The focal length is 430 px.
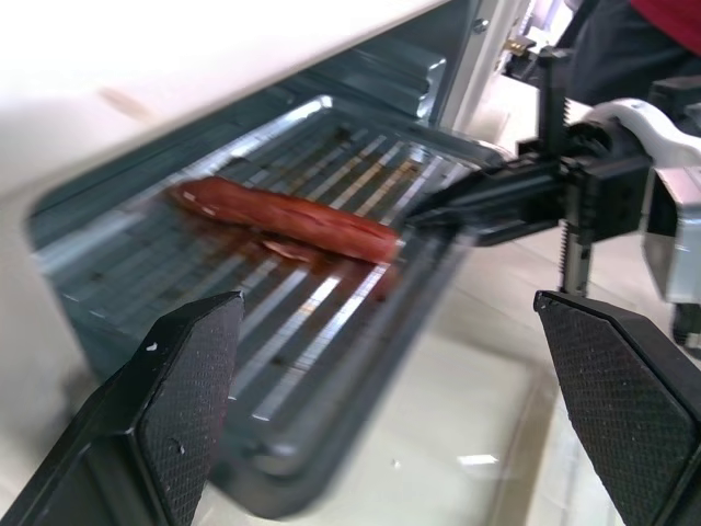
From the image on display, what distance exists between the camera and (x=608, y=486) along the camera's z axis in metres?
0.073

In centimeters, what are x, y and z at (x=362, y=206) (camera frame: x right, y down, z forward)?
(0.6, -3.0, 22.1)

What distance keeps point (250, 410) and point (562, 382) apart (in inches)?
3.54

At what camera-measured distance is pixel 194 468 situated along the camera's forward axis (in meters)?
0.071

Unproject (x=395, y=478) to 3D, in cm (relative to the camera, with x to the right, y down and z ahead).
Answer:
(2.1, 10.0, 20.1)

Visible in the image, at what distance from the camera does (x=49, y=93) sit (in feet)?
0.199

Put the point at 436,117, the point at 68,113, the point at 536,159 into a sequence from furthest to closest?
the point at 436,117, the point at 536,159, the point at 68,113

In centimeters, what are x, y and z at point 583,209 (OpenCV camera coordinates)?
(9.9, -2.4, 18.3)

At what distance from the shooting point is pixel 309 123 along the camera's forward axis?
27.0 cm

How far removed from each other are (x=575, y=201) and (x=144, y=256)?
0.187 metres

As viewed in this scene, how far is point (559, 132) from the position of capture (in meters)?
0.197

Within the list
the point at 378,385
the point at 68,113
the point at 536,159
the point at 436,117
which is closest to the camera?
the point at 68,113

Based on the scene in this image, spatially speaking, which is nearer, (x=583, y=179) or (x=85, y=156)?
(x=85, y=156)

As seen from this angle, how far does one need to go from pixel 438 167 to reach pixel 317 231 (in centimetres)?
10.3

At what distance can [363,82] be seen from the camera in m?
0.279

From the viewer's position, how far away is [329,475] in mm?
122

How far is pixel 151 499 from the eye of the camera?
6.0 centimetres

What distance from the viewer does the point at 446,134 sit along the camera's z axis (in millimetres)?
264

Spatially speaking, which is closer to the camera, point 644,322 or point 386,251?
point 644,322

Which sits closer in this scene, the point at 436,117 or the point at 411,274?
the point at 411,274

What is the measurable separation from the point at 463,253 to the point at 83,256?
0.529 ft

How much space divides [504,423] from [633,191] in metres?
0.132

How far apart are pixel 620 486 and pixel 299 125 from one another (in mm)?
244
